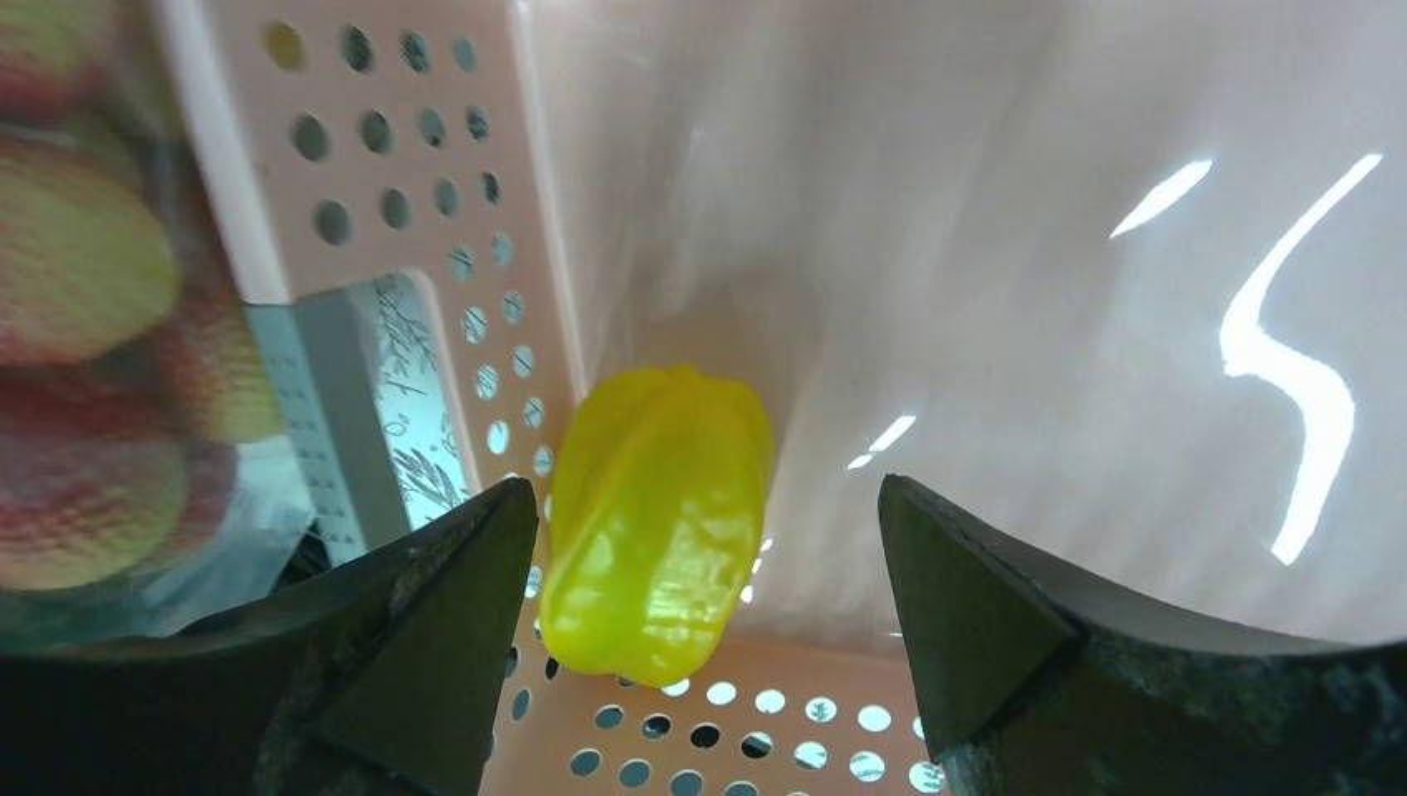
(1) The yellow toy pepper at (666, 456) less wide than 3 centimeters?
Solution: nope
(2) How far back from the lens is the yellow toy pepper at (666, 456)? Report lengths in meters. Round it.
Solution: Looks like 0.16 meters.
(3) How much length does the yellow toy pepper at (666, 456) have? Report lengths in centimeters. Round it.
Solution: Around 8 centimeters, longest side.
